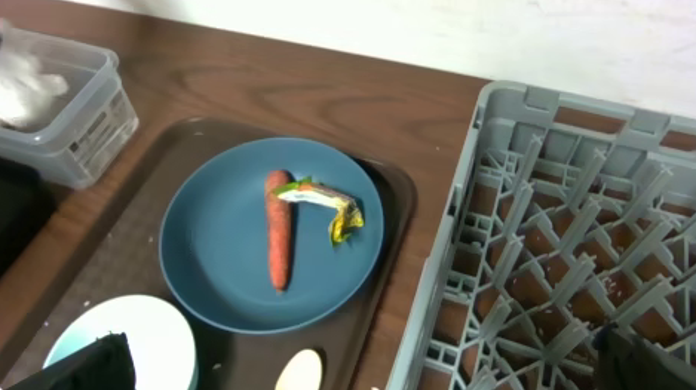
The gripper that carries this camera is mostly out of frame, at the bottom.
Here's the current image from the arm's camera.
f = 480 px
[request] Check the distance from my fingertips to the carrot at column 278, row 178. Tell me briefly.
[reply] 40.5 cm from the fingertips.
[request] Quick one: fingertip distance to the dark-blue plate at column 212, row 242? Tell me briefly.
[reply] 40.1 cm in a straight line.
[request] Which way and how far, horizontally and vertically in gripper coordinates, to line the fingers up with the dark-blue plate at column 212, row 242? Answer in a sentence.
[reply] Move the gripper 14.1 cm left and 16.4 cm down.
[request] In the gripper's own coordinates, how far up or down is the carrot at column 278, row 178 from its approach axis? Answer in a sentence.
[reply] The up/down move of the end effector in its own frame that lines it up with the carrot at column 278, row 178 is 11.4 cm down.
